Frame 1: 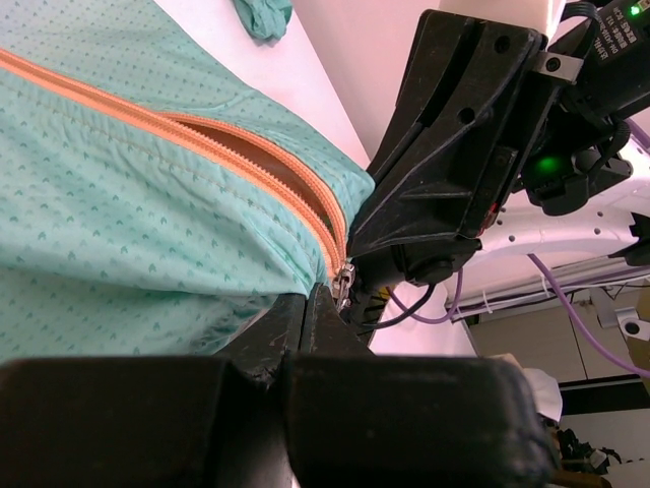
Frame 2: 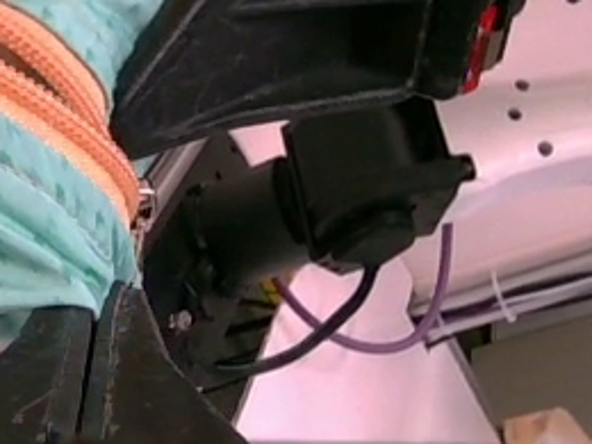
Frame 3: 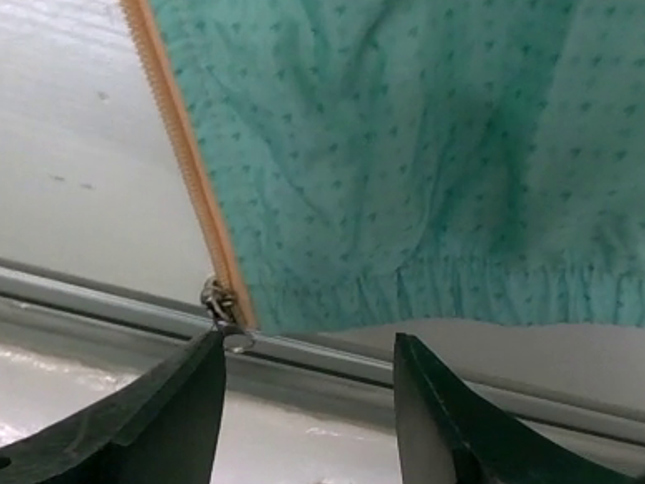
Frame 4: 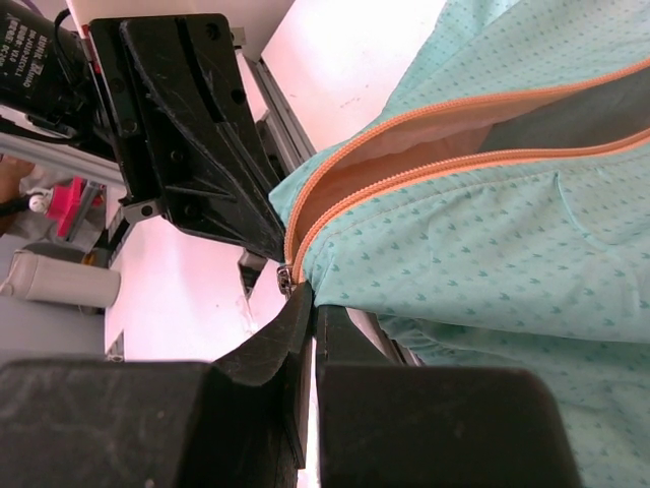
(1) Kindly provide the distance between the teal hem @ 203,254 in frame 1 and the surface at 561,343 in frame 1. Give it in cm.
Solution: 327.5 centimetres.
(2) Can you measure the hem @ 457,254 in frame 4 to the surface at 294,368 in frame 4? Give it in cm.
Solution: 7.5 centimetres.
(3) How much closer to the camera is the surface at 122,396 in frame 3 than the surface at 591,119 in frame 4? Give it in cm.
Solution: 10.6 centimetres.
